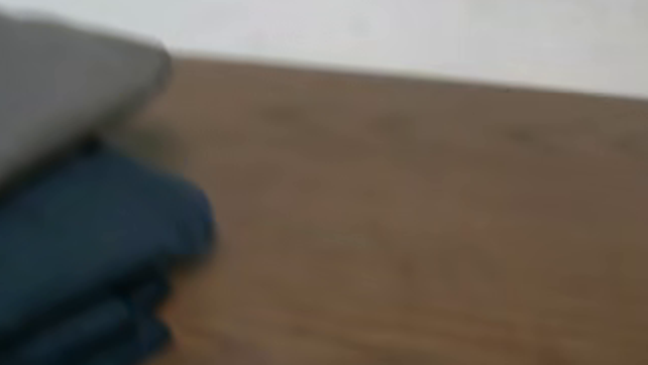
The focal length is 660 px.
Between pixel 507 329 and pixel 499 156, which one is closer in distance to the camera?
pixel 507 329

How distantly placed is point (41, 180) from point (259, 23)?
1.096 feet

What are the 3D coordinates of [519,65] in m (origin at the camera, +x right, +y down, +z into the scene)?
(0.186, -0.111, 0.610)

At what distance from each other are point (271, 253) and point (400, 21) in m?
0.298

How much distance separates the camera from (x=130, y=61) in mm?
374

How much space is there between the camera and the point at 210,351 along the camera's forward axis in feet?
1.045

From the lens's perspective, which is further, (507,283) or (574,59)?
(574,59)

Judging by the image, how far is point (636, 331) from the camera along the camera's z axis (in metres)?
0.346

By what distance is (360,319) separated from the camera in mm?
343

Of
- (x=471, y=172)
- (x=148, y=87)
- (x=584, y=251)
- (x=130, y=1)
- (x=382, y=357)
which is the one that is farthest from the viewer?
(x=130, y=1)

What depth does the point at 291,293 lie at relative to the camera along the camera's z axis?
0.357 metres

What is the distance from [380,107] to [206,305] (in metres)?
0.271

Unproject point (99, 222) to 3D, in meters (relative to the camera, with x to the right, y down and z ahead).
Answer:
(-0.099, 0.018, 0.301)

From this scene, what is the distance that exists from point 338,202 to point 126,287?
0.166 meters

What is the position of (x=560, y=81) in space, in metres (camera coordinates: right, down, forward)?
(0.228, -0.097, 0.617)

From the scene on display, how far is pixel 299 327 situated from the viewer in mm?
335

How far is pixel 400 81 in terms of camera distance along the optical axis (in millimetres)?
608

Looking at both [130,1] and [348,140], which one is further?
[130,1]

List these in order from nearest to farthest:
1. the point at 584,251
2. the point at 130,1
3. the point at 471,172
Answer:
1. the point at 584,251
2. the point at 471,172
3. the point at 130,1

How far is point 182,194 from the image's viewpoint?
35.2cm

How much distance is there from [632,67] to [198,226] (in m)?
0.465

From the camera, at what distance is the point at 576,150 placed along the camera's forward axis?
522mm

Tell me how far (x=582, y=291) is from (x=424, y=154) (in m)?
0.167
